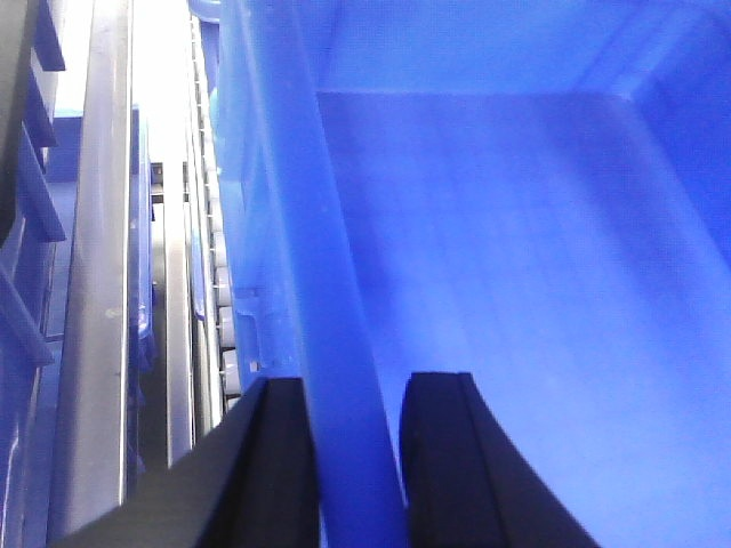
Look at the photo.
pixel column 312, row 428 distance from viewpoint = 3.8in.
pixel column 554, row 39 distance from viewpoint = 14.8in.
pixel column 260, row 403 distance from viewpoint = 4.0in.
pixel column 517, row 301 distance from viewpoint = 11.9in.
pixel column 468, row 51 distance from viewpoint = 14.3in.
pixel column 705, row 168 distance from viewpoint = 14.9in.
